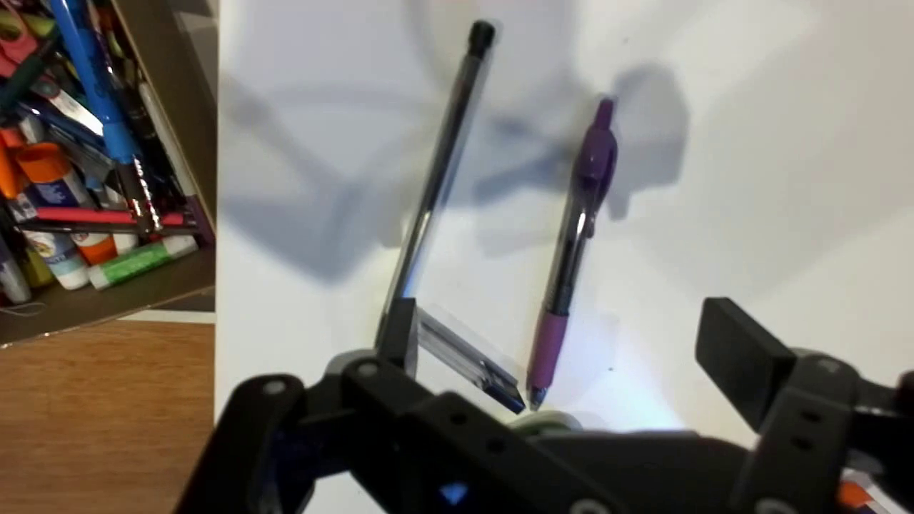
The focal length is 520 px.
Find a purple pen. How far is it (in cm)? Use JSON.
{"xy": [595, 161], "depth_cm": 19.5}
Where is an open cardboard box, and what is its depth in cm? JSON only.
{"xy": [170, 72], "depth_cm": 36.3}
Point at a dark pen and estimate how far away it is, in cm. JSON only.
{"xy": [443, 158], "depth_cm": 18.9}
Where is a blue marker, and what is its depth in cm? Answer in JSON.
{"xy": [93, 86], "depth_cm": 35.3}
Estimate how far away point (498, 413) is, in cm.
24.6
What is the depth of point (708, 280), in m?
0.24
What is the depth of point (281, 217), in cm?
18.8
